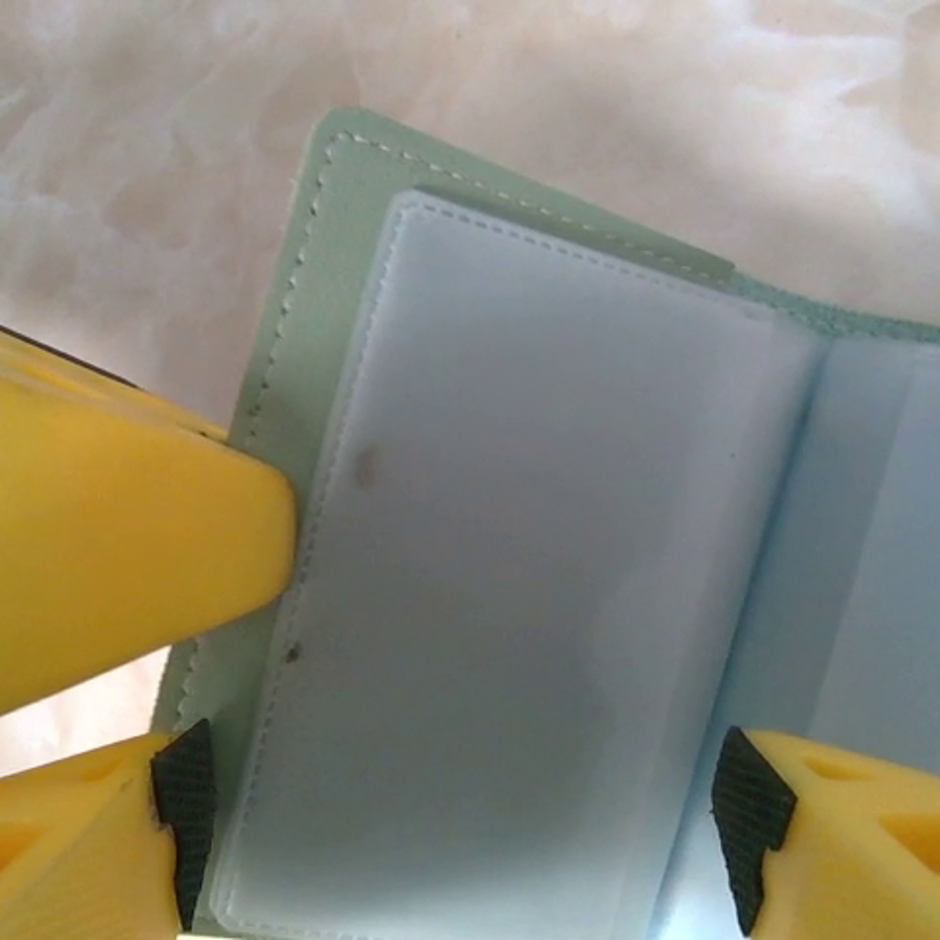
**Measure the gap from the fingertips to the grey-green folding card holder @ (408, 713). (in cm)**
1.0 cm

